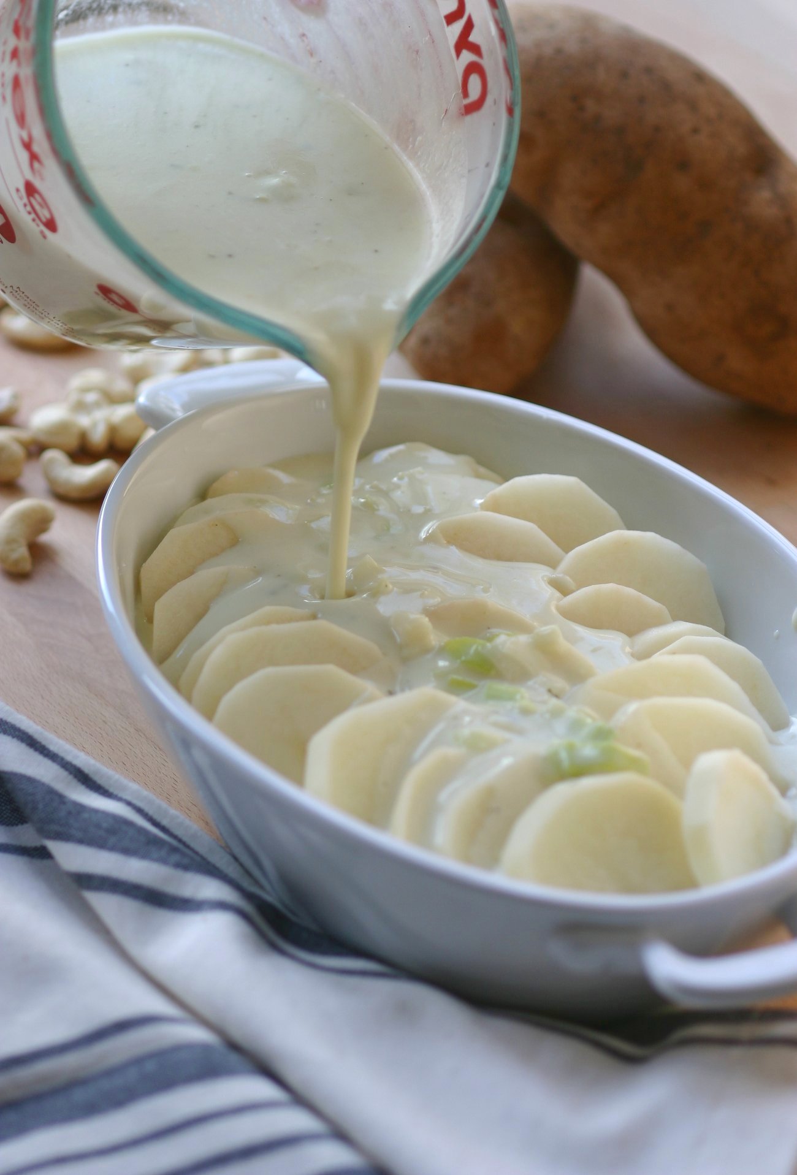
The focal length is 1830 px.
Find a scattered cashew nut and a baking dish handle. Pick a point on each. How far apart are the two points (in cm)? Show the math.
Scattered cashew nut: pixel (76, 476), depth ≈ 68.6 cm
Baking dish handle: pixel (220, 387), depth ≈ 61.2 cm
Offset in the image plane ≈ 6.6 cm
Depth offset = 68.6 − 61.2 = 7.4 cm
Total distance = √(offset in the image plane² + depth offset²) = √(6.6² + 7.4²) = 9.9 cm
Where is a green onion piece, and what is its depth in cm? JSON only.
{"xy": [591, 759], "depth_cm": 48.2}
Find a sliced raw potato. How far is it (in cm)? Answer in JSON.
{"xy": [602, 838], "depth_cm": 46.7}
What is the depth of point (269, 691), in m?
0.501
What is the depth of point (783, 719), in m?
0.544
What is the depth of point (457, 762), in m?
0.484
